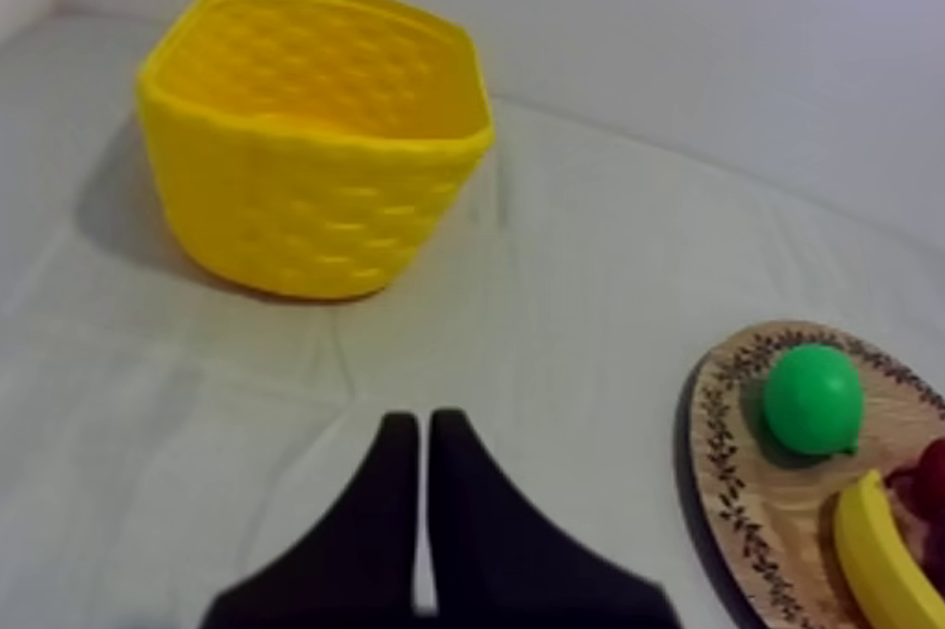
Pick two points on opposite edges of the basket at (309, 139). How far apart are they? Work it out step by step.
True size ≈ 17.6 cm
Edges: (139, 115), (475, 167)
Size in the image = √((475 - 139)² + (167 - 115)²) = 340 px
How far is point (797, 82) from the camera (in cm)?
63.0
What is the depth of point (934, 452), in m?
0.384
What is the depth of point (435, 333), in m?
0.421
